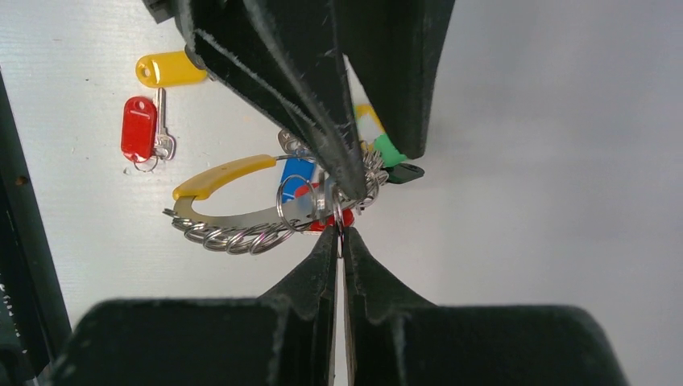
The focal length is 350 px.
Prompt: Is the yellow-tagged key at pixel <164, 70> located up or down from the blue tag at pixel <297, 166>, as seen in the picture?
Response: up

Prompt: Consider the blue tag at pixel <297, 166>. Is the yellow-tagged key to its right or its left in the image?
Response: left

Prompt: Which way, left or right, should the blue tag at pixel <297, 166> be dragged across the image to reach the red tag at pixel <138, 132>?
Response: left

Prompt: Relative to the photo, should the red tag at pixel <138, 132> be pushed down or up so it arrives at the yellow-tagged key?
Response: up

